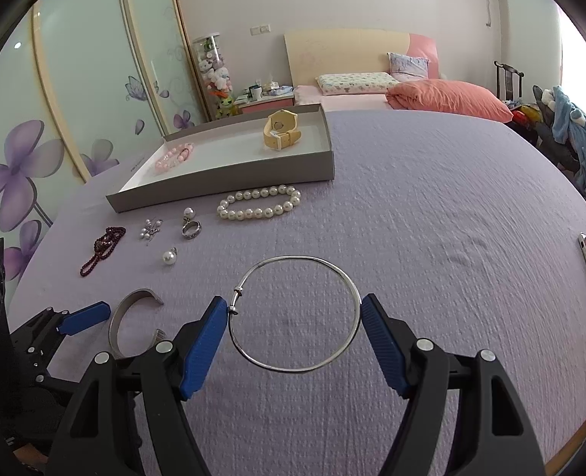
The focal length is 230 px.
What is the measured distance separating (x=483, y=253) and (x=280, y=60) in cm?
227.7

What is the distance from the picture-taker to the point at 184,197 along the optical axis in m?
0.27

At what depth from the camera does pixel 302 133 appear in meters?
0.35

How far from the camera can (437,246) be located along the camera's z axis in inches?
6.53

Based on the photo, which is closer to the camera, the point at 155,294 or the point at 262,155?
the point at 155,294

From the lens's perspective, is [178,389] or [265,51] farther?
[265,51]

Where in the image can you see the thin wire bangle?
(296, 368)

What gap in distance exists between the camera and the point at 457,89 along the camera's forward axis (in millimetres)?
849

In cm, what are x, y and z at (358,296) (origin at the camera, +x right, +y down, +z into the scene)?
(4.3, 3.9, 14.9)

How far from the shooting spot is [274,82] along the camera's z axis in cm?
177.6

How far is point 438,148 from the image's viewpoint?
276 mm

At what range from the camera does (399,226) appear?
0.19 m

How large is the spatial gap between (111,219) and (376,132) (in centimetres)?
43.6

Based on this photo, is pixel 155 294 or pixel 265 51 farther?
pixel 265 51

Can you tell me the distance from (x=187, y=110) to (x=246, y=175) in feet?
6.29

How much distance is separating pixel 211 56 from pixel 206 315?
2.20 metres

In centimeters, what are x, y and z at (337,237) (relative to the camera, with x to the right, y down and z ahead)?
(3.7, 0.0, 19.0)

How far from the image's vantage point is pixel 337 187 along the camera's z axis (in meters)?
0.24
